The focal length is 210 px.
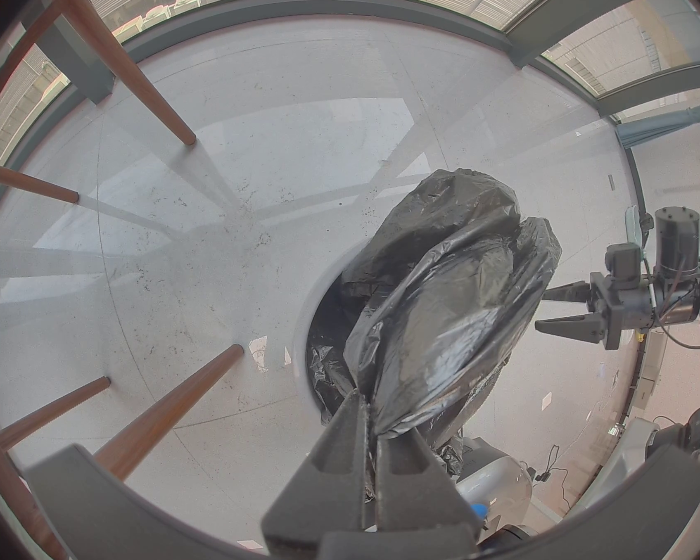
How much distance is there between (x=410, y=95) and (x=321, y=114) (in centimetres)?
22.0

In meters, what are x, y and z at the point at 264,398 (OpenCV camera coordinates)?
(-0.171, 0.232, 0.371)

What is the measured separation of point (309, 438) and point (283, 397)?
0.120m

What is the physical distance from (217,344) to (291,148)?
1.240 feet

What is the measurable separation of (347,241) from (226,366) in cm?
28.9

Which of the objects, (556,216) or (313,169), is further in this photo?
(556,216)

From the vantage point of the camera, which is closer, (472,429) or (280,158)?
(280,158)

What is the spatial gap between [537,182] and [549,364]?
65.4 centimetres

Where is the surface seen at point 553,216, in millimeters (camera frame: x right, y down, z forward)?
(671, -216, 510)

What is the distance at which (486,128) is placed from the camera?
1.407ft

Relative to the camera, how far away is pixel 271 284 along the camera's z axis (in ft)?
1.184

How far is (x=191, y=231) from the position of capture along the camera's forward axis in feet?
1.054

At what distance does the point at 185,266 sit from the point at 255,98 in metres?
0.341

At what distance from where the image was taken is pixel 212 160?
0.314 metres

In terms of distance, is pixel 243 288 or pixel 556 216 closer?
pixel 243 288

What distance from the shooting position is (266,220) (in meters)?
0.348

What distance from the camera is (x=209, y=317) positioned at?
34.1 centimetres

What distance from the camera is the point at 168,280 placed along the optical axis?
1.047 feet

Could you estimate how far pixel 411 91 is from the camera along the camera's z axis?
37.8 centimetres

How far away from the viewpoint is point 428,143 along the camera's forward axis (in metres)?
0.398

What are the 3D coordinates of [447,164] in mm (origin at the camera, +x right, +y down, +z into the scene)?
(217, -262, 414)
